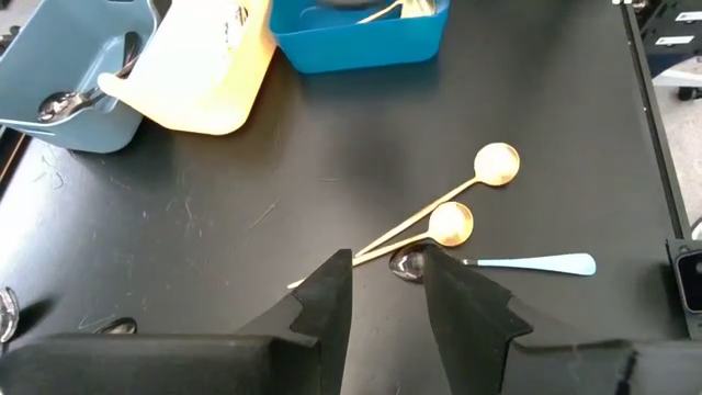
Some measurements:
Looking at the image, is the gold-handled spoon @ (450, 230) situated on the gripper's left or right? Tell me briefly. Easy: right.
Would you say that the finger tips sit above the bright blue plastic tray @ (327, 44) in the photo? No.
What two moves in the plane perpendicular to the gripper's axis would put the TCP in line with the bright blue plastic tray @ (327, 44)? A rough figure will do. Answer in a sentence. Move 0.04 metres left and 0.08 metres up.
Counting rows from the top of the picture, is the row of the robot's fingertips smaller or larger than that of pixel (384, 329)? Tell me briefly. The row number is smaller for the robot's fingertips.
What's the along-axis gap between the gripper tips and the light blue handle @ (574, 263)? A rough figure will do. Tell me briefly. 0.16 metres forward.
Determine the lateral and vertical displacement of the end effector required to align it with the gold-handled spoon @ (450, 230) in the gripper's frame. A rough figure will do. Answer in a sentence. Move the gripper 0.07 metres right and 0.07 metres down.
